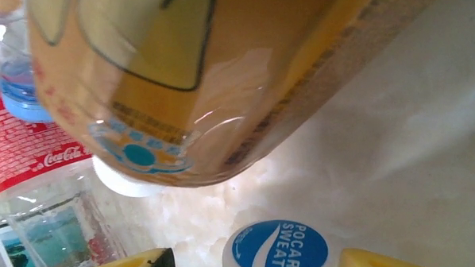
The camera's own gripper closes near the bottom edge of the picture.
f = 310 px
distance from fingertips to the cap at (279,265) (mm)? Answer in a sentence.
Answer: From the end effector fingertips to the cap at (279,265) it is 13 millimeters.
